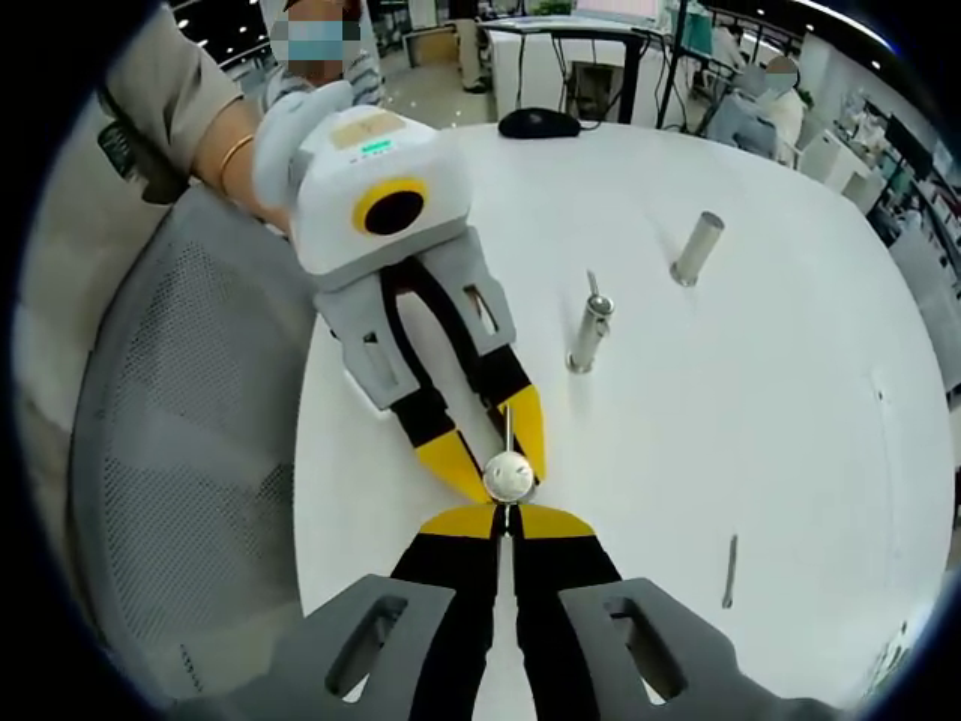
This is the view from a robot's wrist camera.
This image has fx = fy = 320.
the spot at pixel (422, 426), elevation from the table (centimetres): 5.6
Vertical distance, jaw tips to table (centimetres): 4.4
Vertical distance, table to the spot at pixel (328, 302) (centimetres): 8.9
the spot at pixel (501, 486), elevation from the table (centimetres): 6.2
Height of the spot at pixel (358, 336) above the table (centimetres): 7.7
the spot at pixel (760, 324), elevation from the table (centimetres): 0.0
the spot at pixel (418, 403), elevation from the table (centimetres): 5.9
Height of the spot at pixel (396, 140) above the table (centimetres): 14.8
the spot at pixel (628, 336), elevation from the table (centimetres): 0.0
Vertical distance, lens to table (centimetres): 18.4
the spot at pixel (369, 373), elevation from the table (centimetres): 7.0
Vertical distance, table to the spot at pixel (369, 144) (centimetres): 15.0
